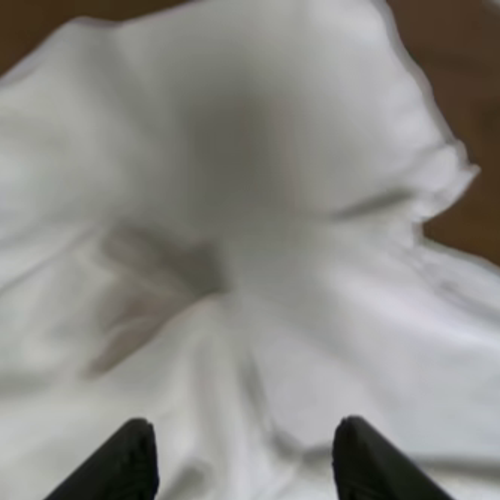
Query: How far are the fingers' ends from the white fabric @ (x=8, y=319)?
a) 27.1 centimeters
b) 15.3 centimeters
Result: b)
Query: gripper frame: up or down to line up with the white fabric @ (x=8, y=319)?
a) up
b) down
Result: b)
